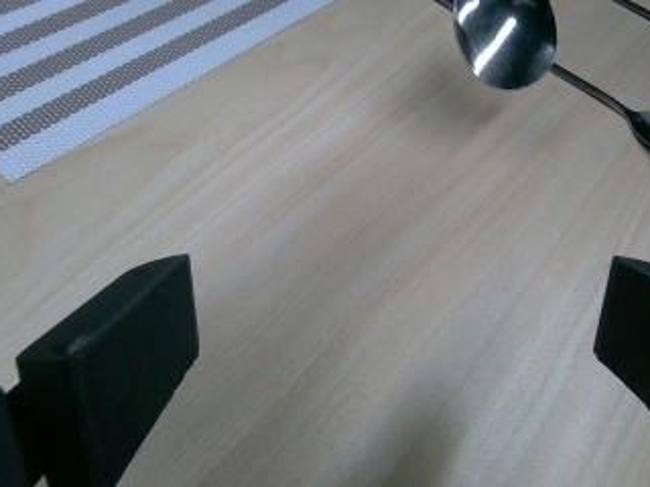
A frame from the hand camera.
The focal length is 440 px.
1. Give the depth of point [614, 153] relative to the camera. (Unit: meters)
0.19
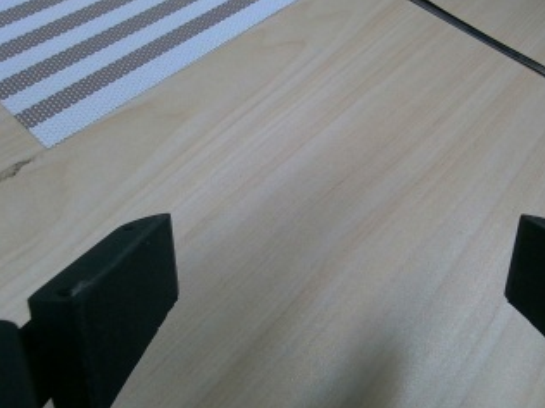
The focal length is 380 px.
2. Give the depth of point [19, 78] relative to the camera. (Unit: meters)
0.19
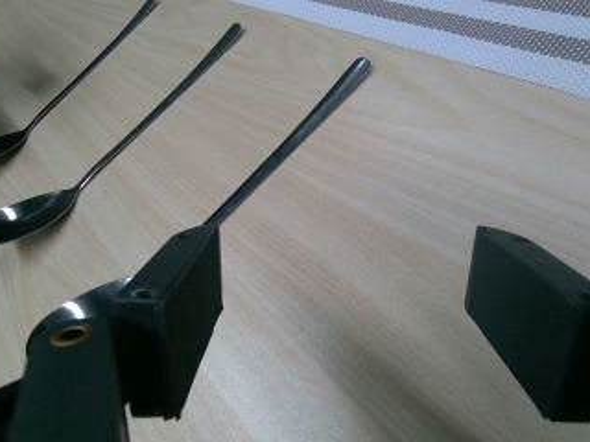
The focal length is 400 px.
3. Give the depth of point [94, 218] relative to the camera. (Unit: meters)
0.21
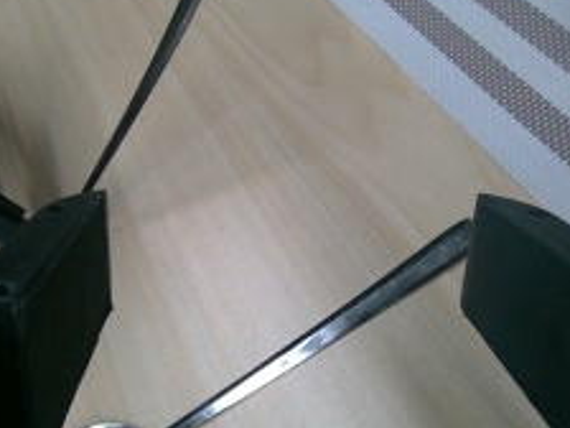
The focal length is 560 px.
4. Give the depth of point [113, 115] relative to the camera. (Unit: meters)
0.26
